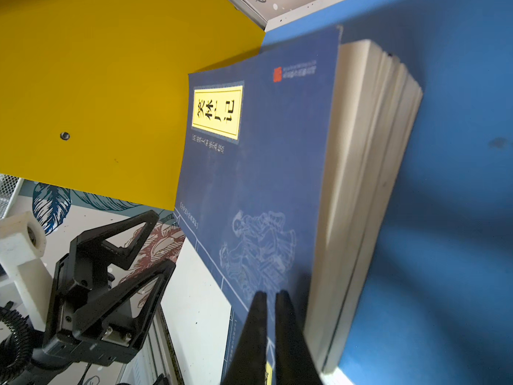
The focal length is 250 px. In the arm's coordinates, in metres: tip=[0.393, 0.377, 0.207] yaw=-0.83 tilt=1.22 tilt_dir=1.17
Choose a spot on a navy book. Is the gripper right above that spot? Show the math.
Navy book: pixel (250, 180)
Going straight down, the gripper lands at: (340, 307)
Offset right in the picture ≈ -0.013 m
Offset up in the picture ≈ 0.054 m
Picture right, in the arm's axes = (cos(yaw), sin(yaw)) = (cos(-0.83), sin(-0.83)) = (0.675, -0.738)
Picture up, in the arm's axes = (-sin(yaw), cos(yaw)) = (0.738, 0.675)
Move = offset right * picture right + offset up * picture up = -0.013 * (0.675, -0.738) + 0.054 * (0.738, 0.675) = (0.031, 0.046) m
New position = tip + move = (0.393, 0.377) + (0.031, 0.046) = (0.424, 0.423) m
Distance to move = sqrt(0.031^2 + 0.046^2) = 0.055 m
Lined up (within 0.02 m)? 0.055 >= 0.02, so no
